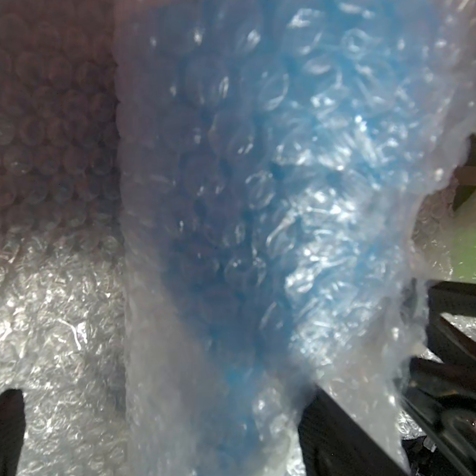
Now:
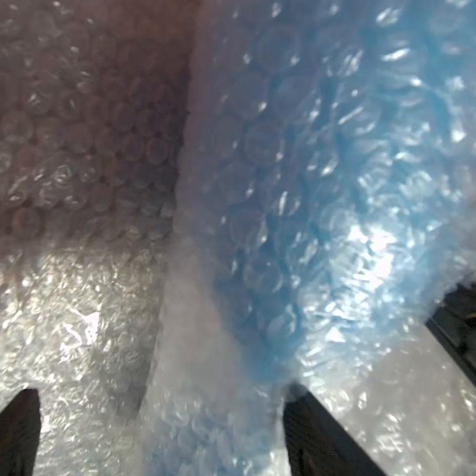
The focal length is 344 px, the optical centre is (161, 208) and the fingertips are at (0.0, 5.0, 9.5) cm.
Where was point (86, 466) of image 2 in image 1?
[92, 460]
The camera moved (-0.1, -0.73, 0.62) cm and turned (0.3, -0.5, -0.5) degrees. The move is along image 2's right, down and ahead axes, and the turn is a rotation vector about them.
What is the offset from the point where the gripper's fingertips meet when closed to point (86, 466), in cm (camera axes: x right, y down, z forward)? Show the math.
Same point in image 1: (92, 460)
Lens distortion: small
With the camera's turn undone = (92, 460) rotated by (-0.3, 0.5, 0.5) degrees = (93, 462)
Shift in x = 93 − 86 = 7 px, too small to triangulate
Estimated depth ≈ 15.4 cm
Right of the camera ≈ -3.3 cm
Down from the camera ≈ 10.8 cm
Offset = (right, down, depth) − fingertips = (-3.3, 10.8, 15.4) − (0.0, 5.0, 9.5) = (-3.3, 5.8, 5.9) cm
Between the fingers? no
